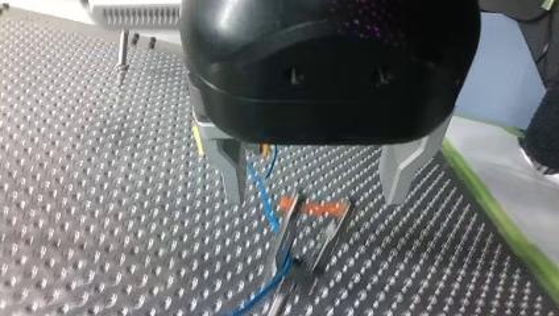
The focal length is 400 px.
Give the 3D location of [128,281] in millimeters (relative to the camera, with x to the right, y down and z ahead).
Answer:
(-123, 91, 322)

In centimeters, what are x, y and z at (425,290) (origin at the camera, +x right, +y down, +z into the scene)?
(14.6, 12.7, 41.3)

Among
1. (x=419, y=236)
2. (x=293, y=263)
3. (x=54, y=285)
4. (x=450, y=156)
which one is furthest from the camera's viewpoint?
(x=450, y=156)

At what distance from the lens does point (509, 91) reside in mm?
1173

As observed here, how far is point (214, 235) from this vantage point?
39.3 centimetres

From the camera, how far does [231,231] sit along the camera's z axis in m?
0.401

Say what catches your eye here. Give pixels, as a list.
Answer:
- orange band [317,208]

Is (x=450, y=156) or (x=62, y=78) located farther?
(x=450, y=156)

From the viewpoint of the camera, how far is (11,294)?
285 millimetres

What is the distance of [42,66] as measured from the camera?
1.817ft

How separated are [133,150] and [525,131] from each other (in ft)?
3.035

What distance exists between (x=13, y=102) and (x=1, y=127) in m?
0.056

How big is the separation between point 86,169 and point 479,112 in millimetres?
1049

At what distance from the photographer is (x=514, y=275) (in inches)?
18.82

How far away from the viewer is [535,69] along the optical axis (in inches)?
48.53

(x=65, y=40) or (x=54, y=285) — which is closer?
(x=54, y=285)

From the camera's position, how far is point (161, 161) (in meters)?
0.459

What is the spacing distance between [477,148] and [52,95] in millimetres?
739
